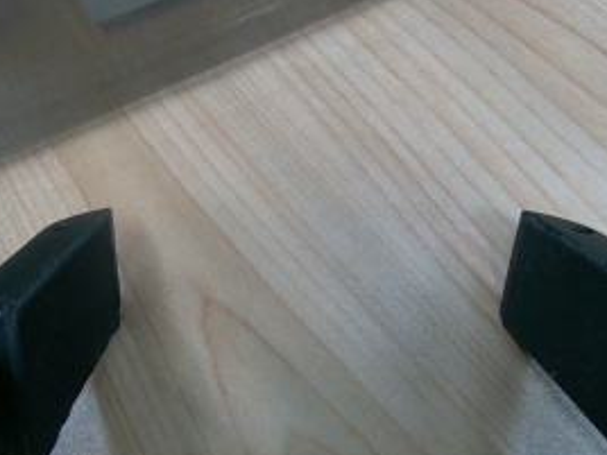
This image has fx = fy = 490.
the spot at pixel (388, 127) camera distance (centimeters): 12.4
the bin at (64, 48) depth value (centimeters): 13.0
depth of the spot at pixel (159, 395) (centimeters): 9.2
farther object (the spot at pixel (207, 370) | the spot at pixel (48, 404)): spot at pixel (207, 370)
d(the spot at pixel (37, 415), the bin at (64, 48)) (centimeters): 10.5
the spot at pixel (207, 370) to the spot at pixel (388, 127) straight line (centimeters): 7.2
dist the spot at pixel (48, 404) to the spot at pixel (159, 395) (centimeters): 2.9
